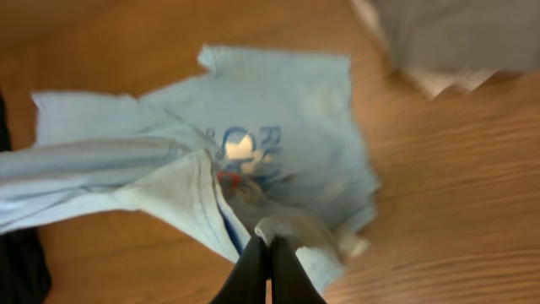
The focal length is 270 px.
Tell me the distance from the viewpoint to the surface at (394, 160). Answer in cm. Digits only.
37.1
Which of the surface at (191, 61) or the surface at (359, 274) is the shorter distance from the camera?
surface at (359, 274)
what depth is the surface at (456, 164) at
Answer in cm. Digits only.
35.0
Tell me the distance from the camera to the surface at (258, 166). Answer in cm. Digits only.
40.8
Estimate how far from the lens the surface at (403, 16) is. Answer in cm. Digits only.
28.6
Let me check the distance from the surface at (258, 166) to the surface at (359, 274). Answer in cm. Digits only.
20.8
What's the distance between the surface at (403, 16) and the surface at (151, 222), in cm? Digits only.
48.0
dist the surface at (456, 164) to the surface at (191, 61), in cm? Digits only.
42.0
